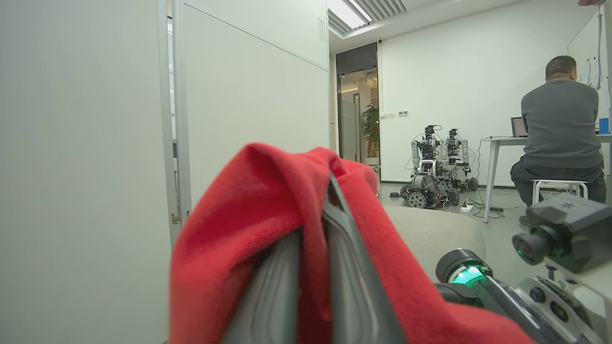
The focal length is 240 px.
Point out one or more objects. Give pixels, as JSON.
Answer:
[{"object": "person", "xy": [560, 124]}]

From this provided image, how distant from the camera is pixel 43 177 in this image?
526 millimetres
